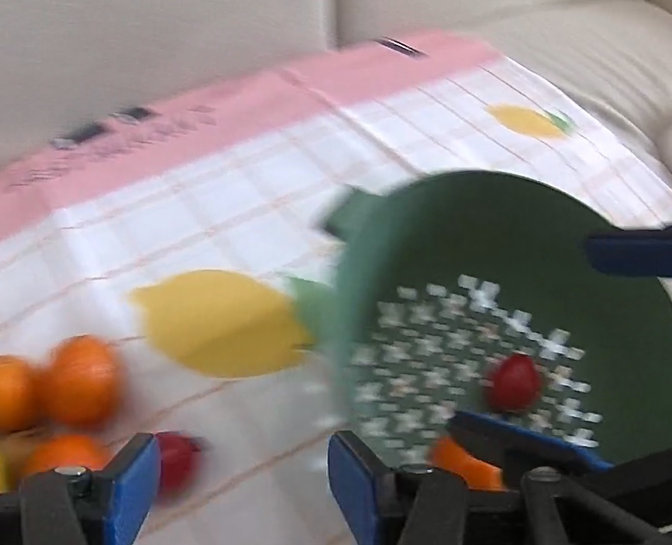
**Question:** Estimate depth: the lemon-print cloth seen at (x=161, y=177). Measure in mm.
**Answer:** The depth is 397 mm.

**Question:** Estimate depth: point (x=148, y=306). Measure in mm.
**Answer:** The depth is 321 mm.

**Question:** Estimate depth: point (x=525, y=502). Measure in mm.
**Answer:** The depth is 93 mm.

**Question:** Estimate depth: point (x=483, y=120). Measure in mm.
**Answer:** The depth is 487 mm.

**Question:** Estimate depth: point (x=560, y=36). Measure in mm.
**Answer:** The depth is 652 mm.

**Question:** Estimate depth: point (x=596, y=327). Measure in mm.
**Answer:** The depth is 328 mm.

